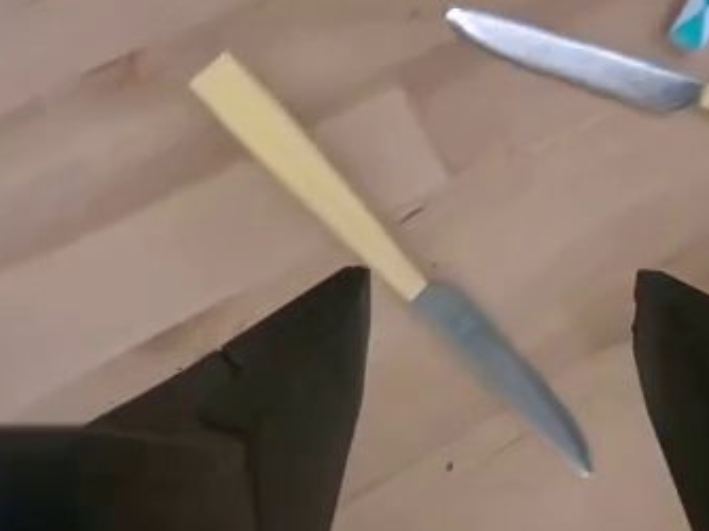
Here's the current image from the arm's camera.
- In the end effector's frame, what is the left/right and up/down move toward the pale yellow handle @ x=229, y=89? Measure in cm.
- 8.4 cm to the left, then 0.2 cm up.
- How far laterally do the gripper fingers have to travel to be aligned with the knife @ x=629, y=79? Measure in cm.
- 6.3 cm to the right.
